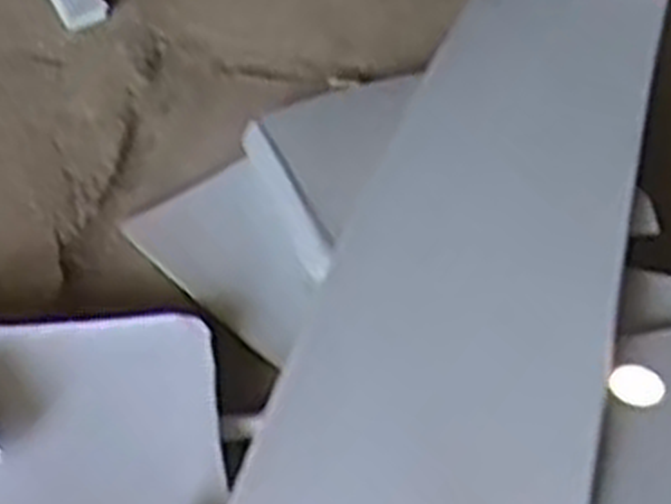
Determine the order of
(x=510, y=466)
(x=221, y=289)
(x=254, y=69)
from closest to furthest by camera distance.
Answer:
(x=510, y=466) → (x=221, y=289) → (x=254, y=69)

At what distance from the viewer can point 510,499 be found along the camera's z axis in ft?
1.954

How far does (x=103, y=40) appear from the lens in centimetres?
100.2

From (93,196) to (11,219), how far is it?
0.060 meters

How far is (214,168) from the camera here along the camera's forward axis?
35.92 inches

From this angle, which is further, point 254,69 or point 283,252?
point 254,69

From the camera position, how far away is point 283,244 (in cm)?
77.8

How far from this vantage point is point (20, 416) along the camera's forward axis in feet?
2.270

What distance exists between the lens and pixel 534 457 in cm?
61.9

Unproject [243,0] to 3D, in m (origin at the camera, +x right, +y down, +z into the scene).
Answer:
(-0.080, -0.217, 1.054)

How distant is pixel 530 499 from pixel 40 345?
30.3 centimetres

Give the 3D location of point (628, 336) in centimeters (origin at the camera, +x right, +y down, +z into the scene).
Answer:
(16.5, 4.8, 69.7)

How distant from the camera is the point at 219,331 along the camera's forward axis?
2.573ft

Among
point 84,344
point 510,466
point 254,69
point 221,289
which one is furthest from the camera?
point 254,69

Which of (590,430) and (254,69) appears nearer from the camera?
(590,430)

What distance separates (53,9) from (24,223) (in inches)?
9.76

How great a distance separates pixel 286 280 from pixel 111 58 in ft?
1.053

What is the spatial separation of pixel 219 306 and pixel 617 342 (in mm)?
260

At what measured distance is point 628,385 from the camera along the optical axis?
0.661m

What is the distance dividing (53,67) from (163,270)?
0.250 metres

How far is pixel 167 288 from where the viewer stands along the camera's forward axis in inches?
32.47

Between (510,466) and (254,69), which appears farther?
(254,69)

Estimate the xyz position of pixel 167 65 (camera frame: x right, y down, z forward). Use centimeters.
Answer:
(-13.7, -15.2, 99.5)
